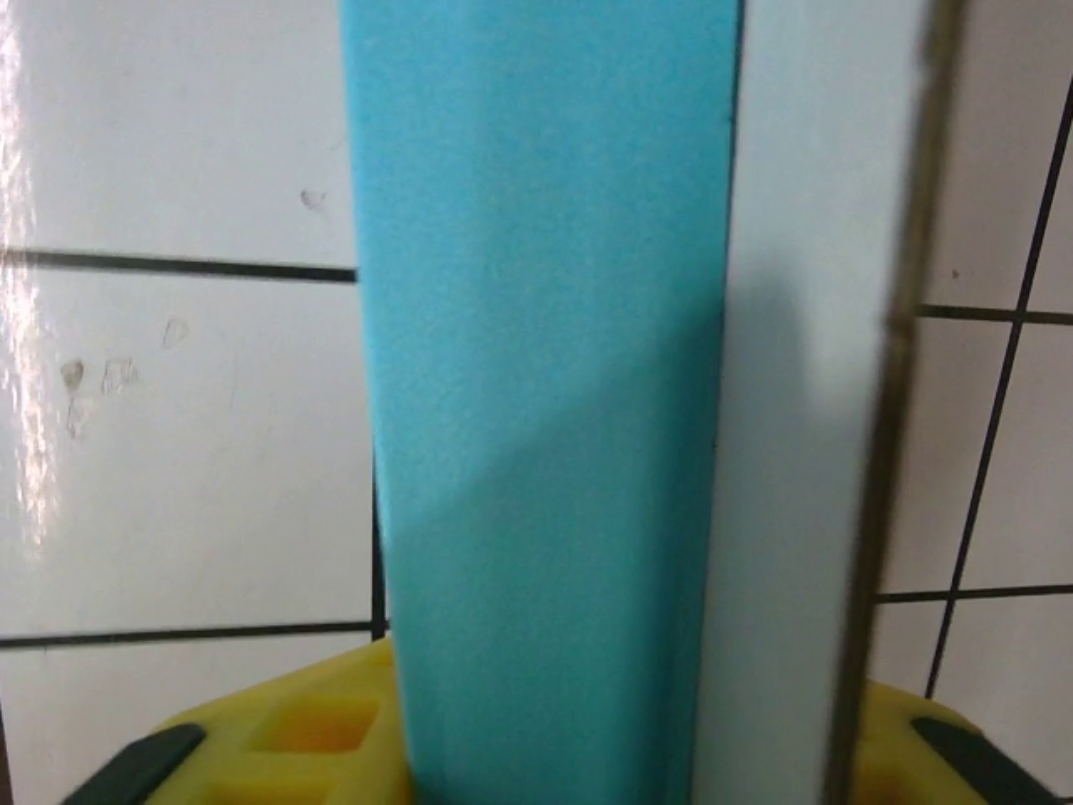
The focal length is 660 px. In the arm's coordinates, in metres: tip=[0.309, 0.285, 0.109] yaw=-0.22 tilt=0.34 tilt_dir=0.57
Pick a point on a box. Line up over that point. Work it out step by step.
Box: at (537, 420)
Where the gripper would land: (462, 459)
Gap right in the image ≈ -0.008 m (as if seen from straight overhead; perspective puts the point's pixel right of the landing spot)
Gap up in the image ≈ 0.042 m
Image right, in the arm's axes = (cos(yaw), sin(yaw)) = (cos(-0.22), sin(-0.22)) = (0.976, -0.218)
Image up, in the arm's axes = (-sin(yaw), cos(yaw)) = (0.218, 0.976)
Move = gap right × image right + gap up × image up = -0.008 × (0.976, -0.218) + 0.042 × (0.218, 0.976) = (0.001, 0.043) m
New position = tip + move = (0.309, 0.285) + (0.001, 0.043) = (0.310, 0.328) m
Length of the move = √(0.001² + 0.043²) = 0.043 m
Already lined up (within 0.02 m)? 0.043 ≥ 0.02, so no
